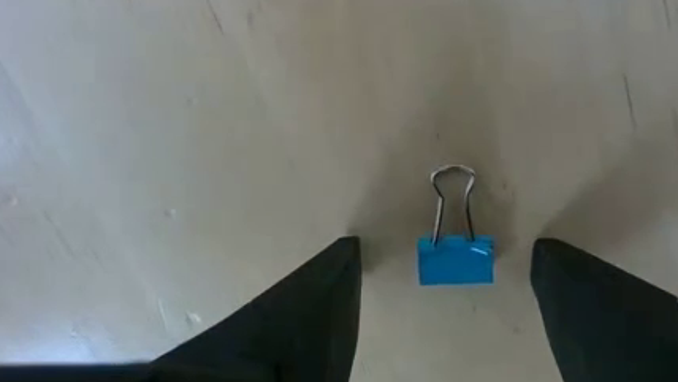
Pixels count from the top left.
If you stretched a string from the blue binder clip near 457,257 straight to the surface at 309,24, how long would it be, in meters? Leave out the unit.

0.054

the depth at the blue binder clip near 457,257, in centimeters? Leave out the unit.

10.5

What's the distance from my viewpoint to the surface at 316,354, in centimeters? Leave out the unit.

7.3

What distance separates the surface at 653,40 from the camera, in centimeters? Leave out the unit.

8.7

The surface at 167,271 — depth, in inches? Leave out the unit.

4.7

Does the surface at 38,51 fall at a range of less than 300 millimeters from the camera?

Yes.

